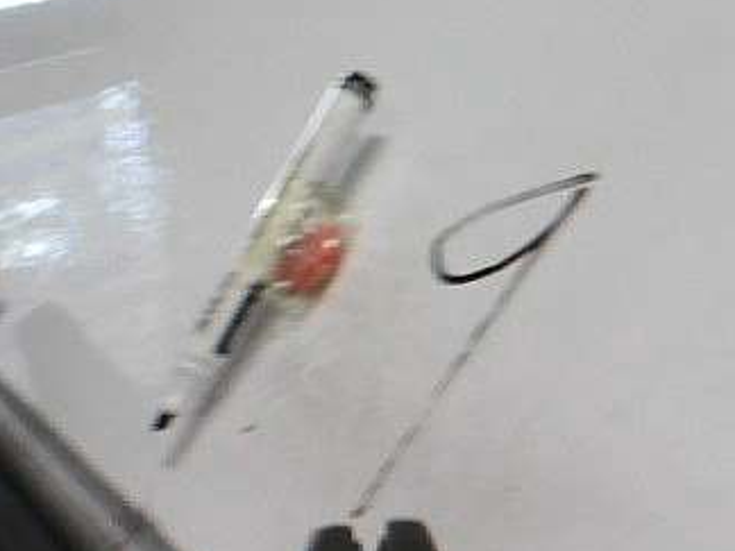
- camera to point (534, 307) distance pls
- Approx. 0.314 meters.
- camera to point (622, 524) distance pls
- Approx. 0.260 meters.
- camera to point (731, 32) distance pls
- Approx. 0.317 meters.
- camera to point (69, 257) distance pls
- Approx. 0.531 meters.
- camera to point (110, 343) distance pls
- Approx. 0.464 meters.
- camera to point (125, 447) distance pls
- Approx. 0.415 meters.
